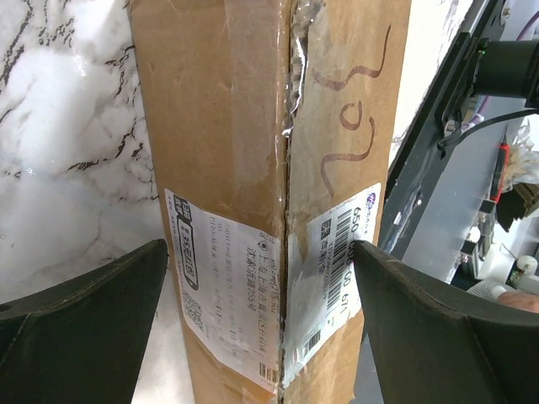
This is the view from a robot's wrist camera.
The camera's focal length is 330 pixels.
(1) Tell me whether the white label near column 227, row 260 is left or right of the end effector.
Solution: Left.
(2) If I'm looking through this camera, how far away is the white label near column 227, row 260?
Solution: ~123 mm.
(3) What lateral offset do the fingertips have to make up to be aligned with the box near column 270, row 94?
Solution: Right: 6 mm.
